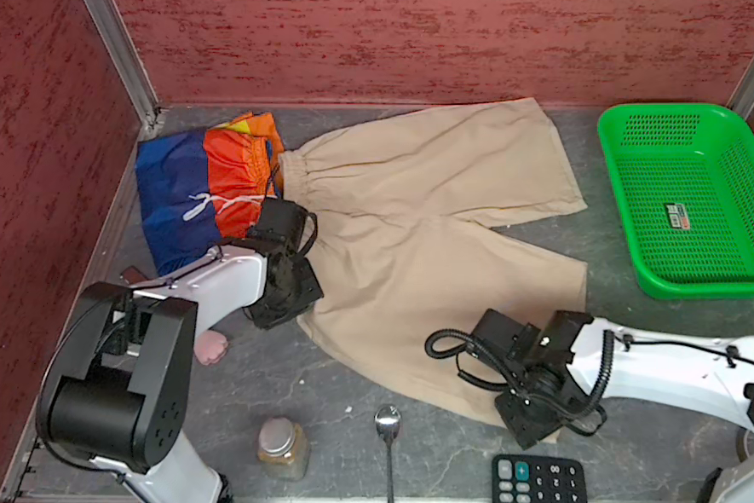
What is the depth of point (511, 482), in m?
0.788
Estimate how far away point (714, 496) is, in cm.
64.8
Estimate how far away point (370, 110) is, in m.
1.252
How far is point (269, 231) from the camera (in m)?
0.780
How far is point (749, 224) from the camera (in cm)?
104.0
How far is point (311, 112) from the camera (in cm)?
123.8
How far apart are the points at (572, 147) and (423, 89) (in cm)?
31.7
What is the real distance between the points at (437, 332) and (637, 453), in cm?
35.4
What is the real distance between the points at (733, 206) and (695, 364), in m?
0.658
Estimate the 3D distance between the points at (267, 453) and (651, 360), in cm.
46.1
